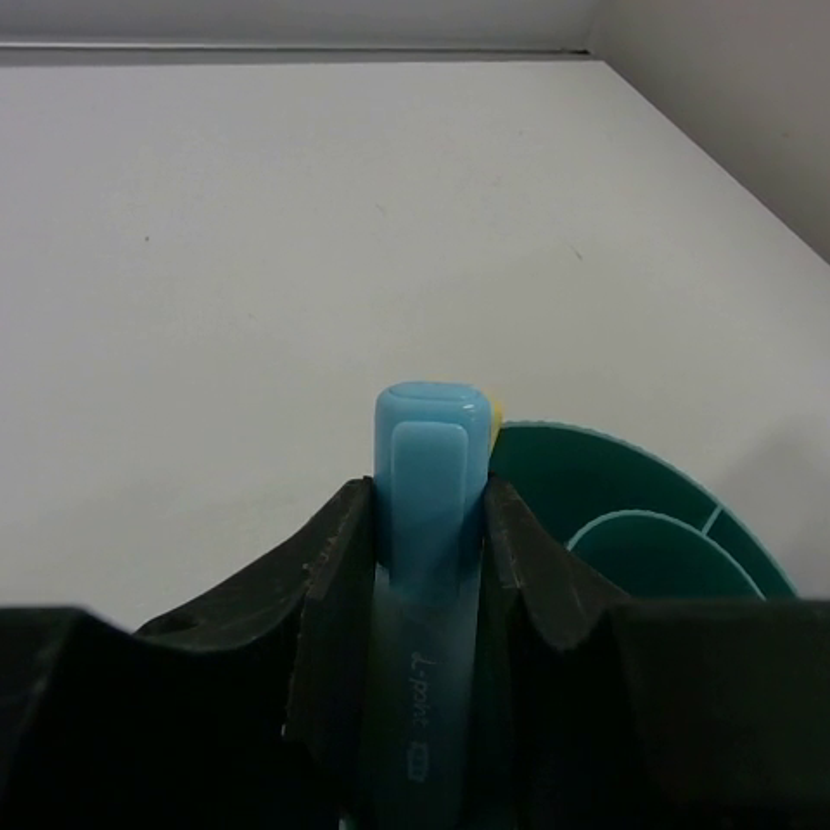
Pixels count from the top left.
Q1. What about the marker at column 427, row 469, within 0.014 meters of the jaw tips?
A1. no

